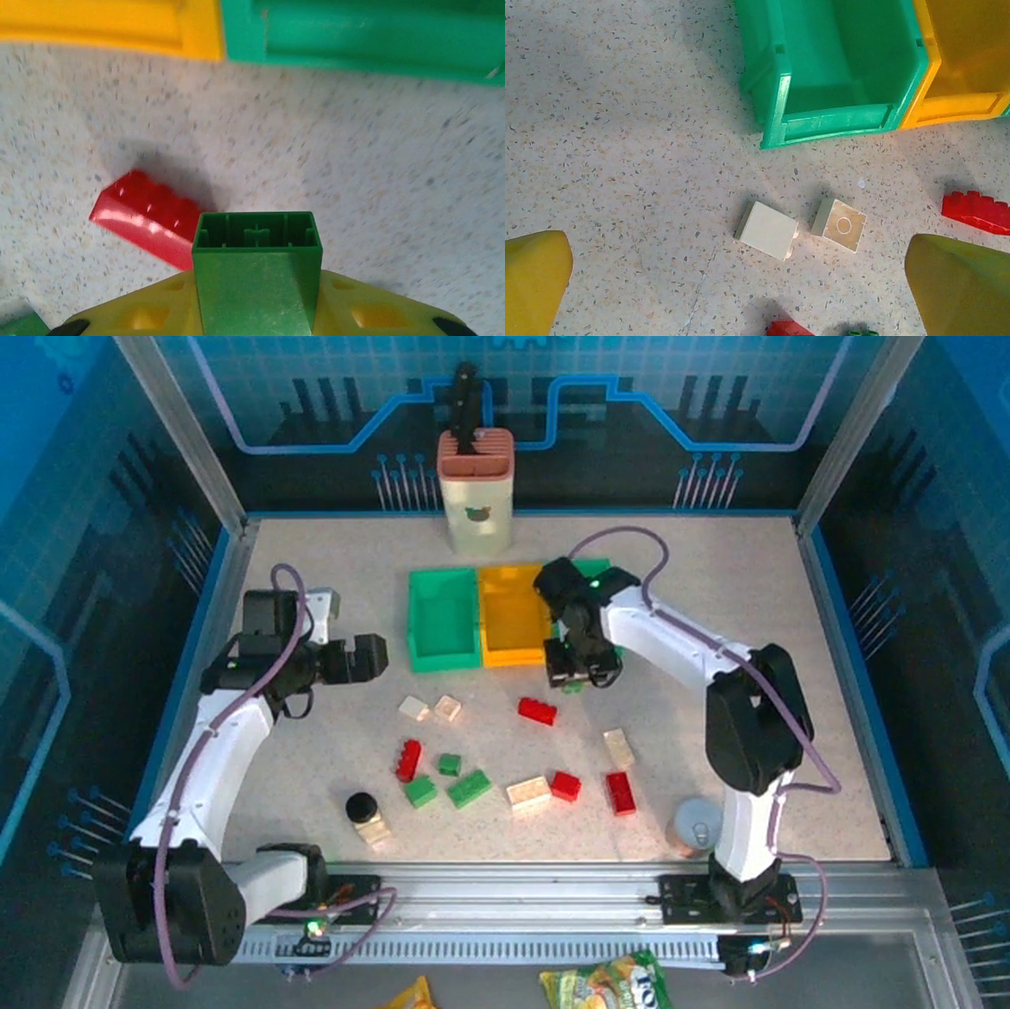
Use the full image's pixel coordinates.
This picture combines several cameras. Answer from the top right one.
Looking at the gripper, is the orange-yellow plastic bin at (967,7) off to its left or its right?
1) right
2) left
1
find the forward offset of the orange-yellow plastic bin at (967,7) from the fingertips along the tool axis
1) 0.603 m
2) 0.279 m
2
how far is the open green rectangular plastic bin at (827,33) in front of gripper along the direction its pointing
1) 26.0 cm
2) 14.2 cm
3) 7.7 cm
1
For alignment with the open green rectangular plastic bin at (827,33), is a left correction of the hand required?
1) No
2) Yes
1
